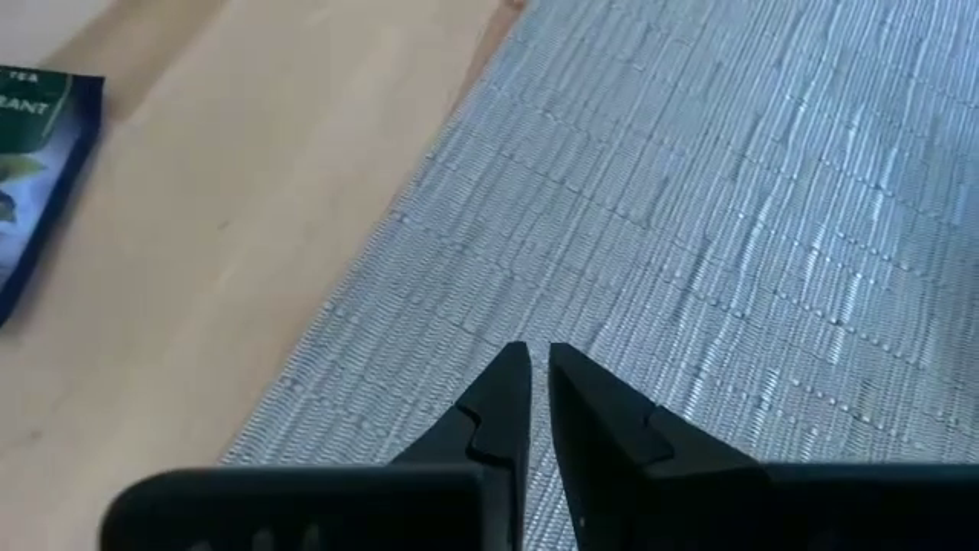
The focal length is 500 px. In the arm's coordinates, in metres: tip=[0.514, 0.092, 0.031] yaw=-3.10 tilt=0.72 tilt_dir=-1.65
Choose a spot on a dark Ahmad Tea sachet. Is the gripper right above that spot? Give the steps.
Dark Ahmad Tea sachet: pixel (49, 100)
Where the gripper would land: (523, 384)
Gap right in the image ≈ -0.135 m
Gap up in the image ≈ 0.074 m
Image right, in the arm's axes = (cos(yaw), sin(yaw)) = (cos(-3.10), sin(-3.10)) = (-0.999, -0.042)
Image up, in the arm's axes = (-sin(yaw), cos(yaw)) = (0.042, -0.999)
Move = gap right × image right + gap up × image up = -0.135 × (-0.999, -0.042) + 0.074 × (0.042, -0.999) = (0.138, -0.068) m
Target = tip + move = (0.514, 0.092) + (0.138, -0.068) = (0.652, 0.024) m
Length of the move = √(0.138² + (-0.068)²) = 0.154 m
Lined up (within 0.02 m)? 0.154 ≥ 0.02, so no
